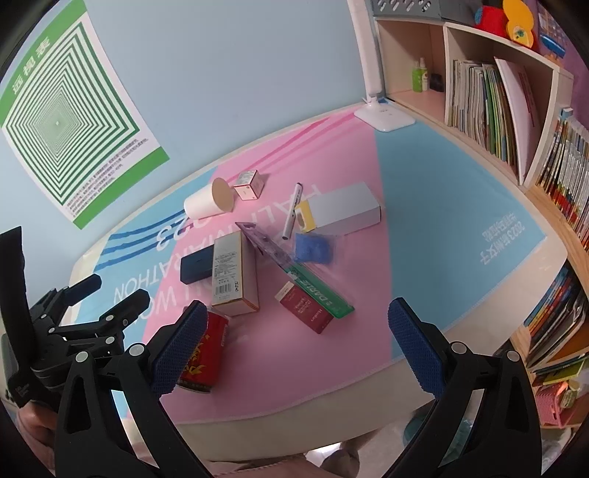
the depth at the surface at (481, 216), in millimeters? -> About 274 millimeters from the camera.
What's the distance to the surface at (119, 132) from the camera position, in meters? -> Roughly 0.424 meters.
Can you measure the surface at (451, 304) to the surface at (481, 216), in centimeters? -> I get 16.4 centimeters.
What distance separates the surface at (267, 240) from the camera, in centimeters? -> Close to 36.0 centimeters.
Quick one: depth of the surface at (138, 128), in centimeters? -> I'd say 44.6 centimeters.
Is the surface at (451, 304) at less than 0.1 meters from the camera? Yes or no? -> No
